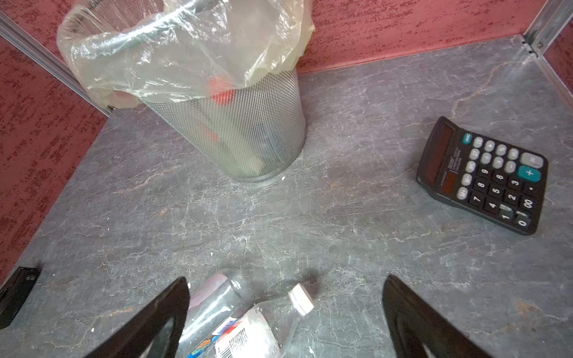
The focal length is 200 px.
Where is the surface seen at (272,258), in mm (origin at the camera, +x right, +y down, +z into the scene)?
(-17, 128, 328)

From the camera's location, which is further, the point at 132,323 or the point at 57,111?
the point at 57,111

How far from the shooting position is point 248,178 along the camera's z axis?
393mm

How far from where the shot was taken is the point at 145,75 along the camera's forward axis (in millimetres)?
179

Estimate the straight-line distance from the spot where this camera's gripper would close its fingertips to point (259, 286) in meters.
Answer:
0.250

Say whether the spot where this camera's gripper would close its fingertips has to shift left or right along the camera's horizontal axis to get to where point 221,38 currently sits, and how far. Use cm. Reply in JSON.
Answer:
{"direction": "left", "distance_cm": 4.9}

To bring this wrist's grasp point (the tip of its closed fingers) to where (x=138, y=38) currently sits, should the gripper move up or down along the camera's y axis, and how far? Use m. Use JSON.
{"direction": "up", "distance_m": 0.149}

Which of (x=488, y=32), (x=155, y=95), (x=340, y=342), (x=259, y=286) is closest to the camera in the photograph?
(x=155, y=95)

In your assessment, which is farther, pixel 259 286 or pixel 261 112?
pixel 259 286

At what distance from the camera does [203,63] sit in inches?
6.84

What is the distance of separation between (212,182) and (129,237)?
0.206 m

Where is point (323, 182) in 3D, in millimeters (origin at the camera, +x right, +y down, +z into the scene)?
(73, 14, 365)

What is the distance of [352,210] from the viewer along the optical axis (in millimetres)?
328

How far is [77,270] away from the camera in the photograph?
16.75 inches

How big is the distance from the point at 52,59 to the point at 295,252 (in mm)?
865

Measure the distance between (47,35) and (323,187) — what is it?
2.689ft

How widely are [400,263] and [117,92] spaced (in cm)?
39.7

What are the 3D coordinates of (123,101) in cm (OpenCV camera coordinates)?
(-18.9, -8.1, 23.8)

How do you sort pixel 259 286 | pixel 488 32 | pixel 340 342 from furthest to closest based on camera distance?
pixel 488 32 → pixel 259 286 → pixel 340 342

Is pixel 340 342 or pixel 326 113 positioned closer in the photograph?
pixel 340 342

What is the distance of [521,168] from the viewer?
10.74 inches

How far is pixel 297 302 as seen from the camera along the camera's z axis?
0.252 meters

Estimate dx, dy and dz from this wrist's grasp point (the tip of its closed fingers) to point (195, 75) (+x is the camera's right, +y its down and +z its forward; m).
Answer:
(-0.077, -0.133, 0.087)

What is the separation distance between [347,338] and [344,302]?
37mm

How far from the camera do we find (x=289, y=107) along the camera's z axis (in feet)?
0.998

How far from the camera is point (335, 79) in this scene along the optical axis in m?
0.475

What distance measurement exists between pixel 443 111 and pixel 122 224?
0.689 m
